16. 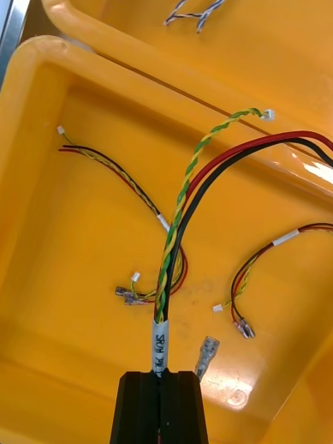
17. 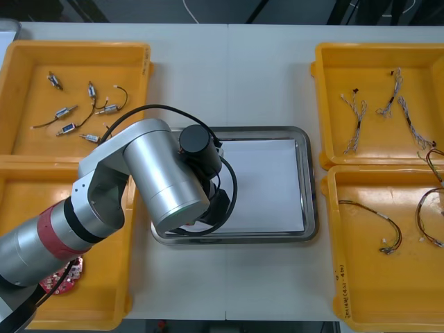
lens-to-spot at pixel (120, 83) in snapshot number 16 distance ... 20.1cm
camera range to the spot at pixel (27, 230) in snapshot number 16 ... 29.2cm
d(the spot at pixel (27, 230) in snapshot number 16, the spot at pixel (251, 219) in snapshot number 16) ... 19.4cm
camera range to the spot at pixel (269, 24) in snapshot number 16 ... 25.0cm
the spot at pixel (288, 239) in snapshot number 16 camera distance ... 29.6cm
